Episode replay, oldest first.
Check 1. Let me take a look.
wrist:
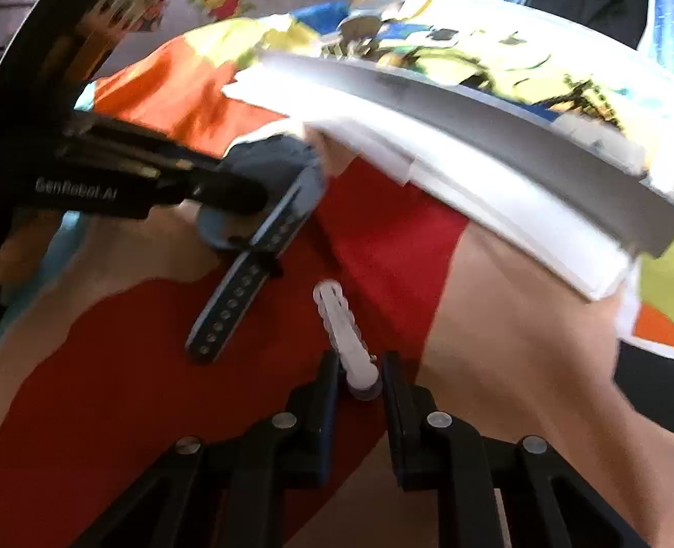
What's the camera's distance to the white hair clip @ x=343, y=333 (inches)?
5
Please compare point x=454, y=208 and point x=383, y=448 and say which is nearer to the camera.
point x=383, y=448
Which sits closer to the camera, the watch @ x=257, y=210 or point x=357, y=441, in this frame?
point x=357, y=441
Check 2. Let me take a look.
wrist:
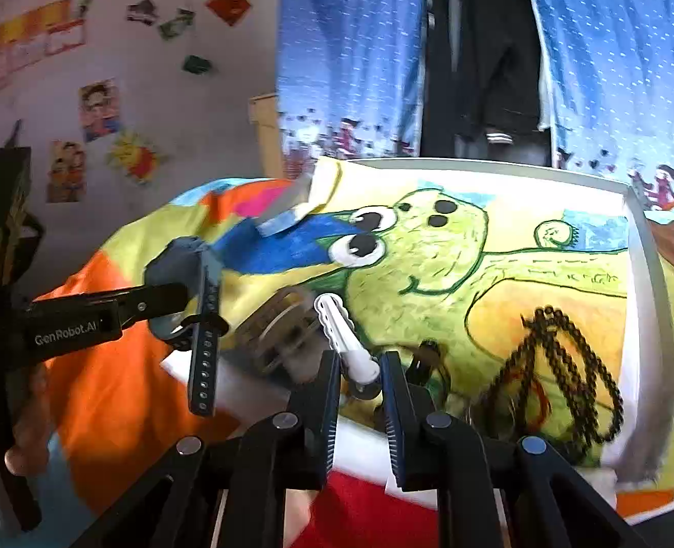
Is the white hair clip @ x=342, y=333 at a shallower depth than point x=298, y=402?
No
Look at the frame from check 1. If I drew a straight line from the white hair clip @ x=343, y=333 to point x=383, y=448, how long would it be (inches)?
2
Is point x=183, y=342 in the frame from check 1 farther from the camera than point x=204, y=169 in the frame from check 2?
No
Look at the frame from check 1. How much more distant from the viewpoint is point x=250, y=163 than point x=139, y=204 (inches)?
2
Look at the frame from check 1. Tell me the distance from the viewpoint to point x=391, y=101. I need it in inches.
6
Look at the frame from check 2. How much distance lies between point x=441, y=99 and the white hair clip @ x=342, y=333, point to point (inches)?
37
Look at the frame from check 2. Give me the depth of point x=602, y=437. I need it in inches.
4
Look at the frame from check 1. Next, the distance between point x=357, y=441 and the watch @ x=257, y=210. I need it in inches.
4
